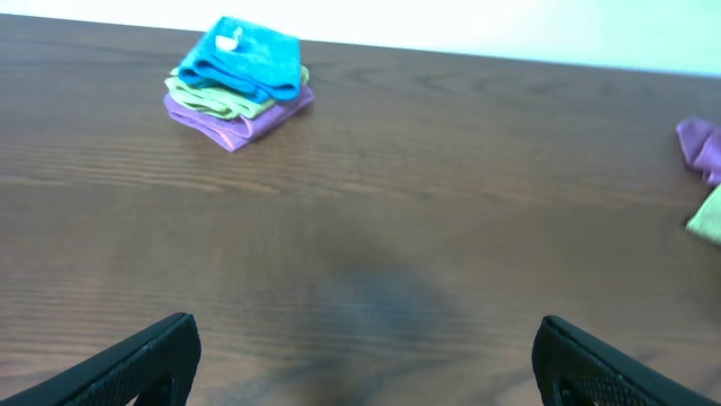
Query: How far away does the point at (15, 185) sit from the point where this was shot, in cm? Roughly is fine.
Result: Approximately 37 cm.
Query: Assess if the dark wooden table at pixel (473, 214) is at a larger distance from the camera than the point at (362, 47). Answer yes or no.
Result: no
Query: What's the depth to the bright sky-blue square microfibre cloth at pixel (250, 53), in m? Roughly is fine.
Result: Roughly 0.43 m.
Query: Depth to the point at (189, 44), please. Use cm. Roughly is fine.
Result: I'd say 58 cm.
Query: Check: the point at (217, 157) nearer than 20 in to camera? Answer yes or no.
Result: yes
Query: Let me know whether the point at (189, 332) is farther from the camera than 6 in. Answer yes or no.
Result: no
